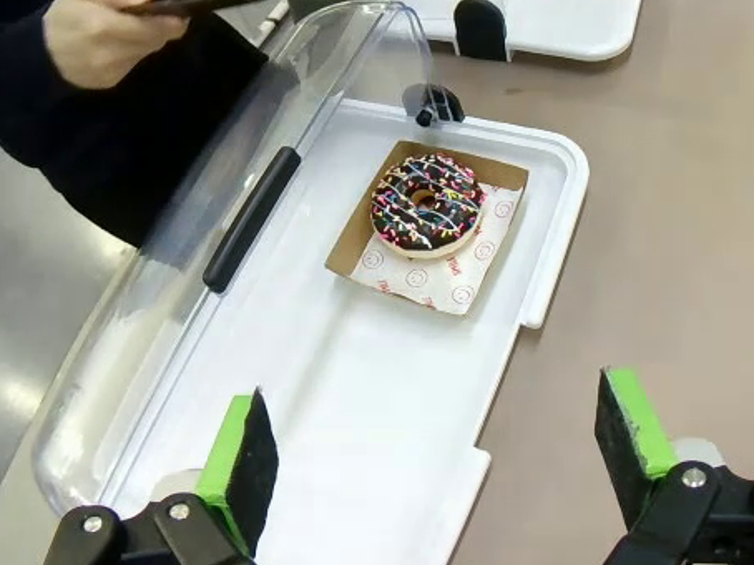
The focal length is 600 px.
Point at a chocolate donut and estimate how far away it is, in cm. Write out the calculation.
Position in the image: (429, 198)
Opposite edges: (388, 244), (466, 166)
Size in pixels = sqrt((466 - 388)**2 + (244 - 166)**2) = 110 px
Actual size ~ 9.2 cm
Depth = focal length * actual size / size in pixels = 600 * 9.2 / 110 = 50.2 cm
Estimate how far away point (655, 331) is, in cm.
43.7
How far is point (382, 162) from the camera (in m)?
0.568
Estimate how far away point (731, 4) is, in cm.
61.1
